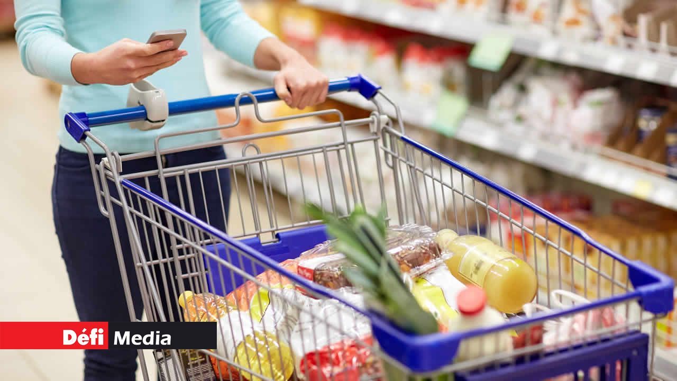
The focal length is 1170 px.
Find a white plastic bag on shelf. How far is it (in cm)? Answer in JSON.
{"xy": [596, 116], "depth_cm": 323.7}
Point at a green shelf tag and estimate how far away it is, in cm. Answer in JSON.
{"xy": [449, 112], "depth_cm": 370.6}
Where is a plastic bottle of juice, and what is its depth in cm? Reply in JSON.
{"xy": [490, 270], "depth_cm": 196.6}
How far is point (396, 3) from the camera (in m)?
3.851
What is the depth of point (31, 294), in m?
3.823
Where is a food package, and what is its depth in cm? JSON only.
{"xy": [398, 246], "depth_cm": 201.5}
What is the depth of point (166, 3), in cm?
228.8
